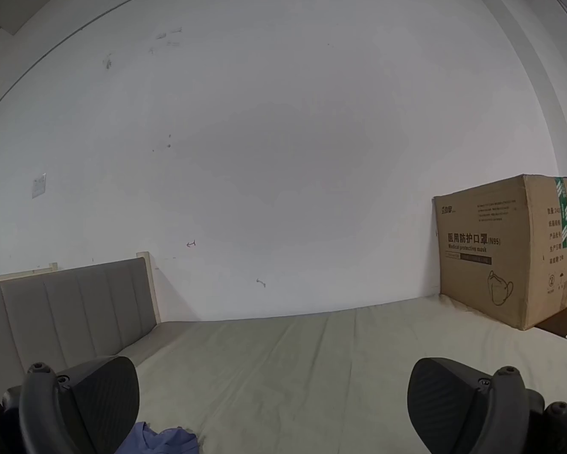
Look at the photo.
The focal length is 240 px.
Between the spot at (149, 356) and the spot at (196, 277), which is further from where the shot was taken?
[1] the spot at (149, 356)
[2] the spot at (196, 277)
2
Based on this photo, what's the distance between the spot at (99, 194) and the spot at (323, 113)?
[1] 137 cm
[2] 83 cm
1
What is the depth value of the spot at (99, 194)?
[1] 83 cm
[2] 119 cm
2
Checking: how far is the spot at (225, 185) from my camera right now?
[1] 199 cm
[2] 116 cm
2
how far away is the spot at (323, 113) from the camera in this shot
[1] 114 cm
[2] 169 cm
1
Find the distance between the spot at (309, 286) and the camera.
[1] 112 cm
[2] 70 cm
1
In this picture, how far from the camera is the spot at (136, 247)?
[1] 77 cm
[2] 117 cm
2
